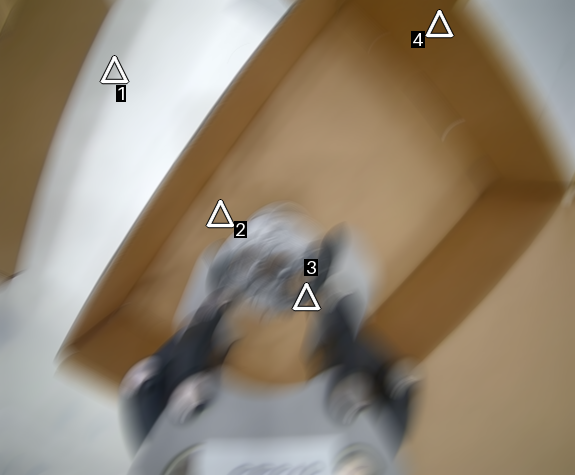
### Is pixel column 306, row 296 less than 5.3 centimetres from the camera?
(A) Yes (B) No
(B)

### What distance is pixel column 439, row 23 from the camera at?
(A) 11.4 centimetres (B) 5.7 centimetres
(A)

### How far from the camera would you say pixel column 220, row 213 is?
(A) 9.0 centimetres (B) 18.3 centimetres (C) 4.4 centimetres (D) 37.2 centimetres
(B)

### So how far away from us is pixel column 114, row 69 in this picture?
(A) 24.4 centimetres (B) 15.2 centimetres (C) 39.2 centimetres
(B)

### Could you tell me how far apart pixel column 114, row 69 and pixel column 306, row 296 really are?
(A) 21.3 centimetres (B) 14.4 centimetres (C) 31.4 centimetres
(A)

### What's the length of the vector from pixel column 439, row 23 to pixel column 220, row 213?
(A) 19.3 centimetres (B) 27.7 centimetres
(A)

